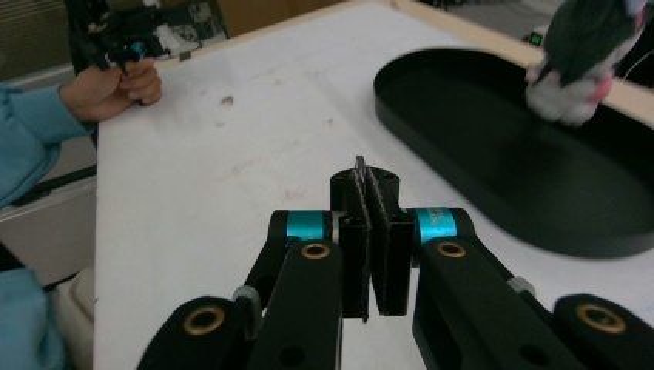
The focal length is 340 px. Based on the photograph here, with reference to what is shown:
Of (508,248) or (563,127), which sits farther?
(563,127)

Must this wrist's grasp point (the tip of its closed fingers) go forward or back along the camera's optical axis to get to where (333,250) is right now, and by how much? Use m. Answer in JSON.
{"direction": "back", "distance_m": 0.043}

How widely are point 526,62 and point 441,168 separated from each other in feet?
0.877

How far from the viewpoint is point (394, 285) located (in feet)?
0.269

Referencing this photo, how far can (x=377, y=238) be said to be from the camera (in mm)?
86

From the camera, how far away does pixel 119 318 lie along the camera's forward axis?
0.248 m

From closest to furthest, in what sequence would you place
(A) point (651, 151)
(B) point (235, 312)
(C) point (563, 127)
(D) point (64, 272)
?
(B) point (235, 312) → (A) point (651, 151) → (C) point (563, 127) → (D) point (64, 272)

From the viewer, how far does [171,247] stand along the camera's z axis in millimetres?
288

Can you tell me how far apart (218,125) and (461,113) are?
28.1cm

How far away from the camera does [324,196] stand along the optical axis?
30.4 centimetres

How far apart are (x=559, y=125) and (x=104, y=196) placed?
465mm

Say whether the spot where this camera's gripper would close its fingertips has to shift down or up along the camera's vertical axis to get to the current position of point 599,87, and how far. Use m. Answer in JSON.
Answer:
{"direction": "up", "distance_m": 0.082}

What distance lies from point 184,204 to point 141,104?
236 millimetres

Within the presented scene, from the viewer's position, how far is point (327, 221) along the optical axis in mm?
86

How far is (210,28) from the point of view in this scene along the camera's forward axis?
203.7 centimetres

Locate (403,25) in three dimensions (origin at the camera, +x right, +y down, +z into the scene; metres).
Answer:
(0.124, -0.257, 0.540)

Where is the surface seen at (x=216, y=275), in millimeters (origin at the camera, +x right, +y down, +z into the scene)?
(-86, 71, 262)

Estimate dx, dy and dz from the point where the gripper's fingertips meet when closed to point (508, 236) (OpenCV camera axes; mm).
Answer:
(128, 33, 140)

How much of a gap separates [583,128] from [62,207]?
5.427 feet

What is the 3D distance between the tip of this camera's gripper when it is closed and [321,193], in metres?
0.195

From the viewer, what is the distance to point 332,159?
33.7 centimetres

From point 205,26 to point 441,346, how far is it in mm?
2319

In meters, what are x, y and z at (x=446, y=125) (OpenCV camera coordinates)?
(0.125, -0.061, 0.349)

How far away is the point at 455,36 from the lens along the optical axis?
1.601ft

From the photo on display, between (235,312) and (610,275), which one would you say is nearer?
(235,312)

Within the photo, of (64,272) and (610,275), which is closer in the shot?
(610,275)

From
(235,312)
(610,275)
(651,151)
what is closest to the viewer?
(235,312)
